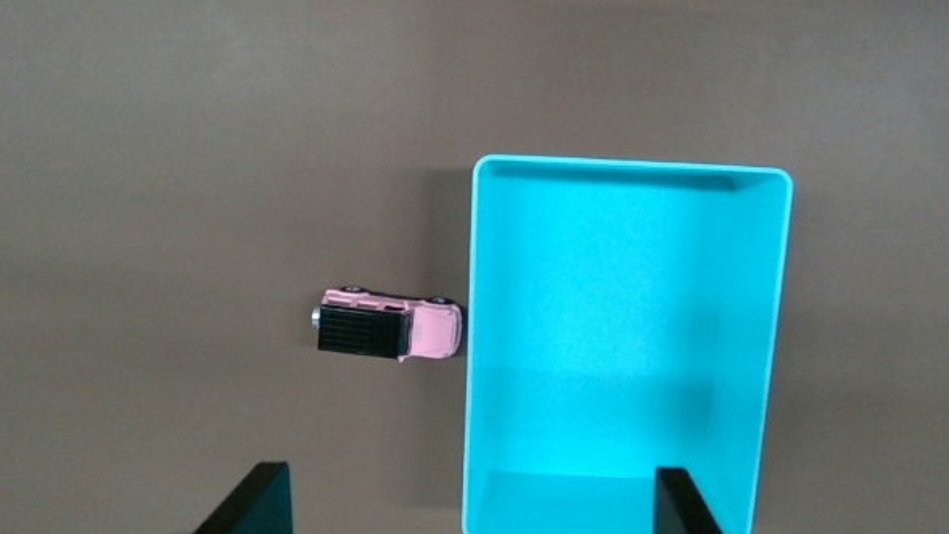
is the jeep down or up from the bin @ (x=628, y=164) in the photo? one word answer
Down
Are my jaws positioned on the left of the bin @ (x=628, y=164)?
Yes
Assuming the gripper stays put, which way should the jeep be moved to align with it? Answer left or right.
Right
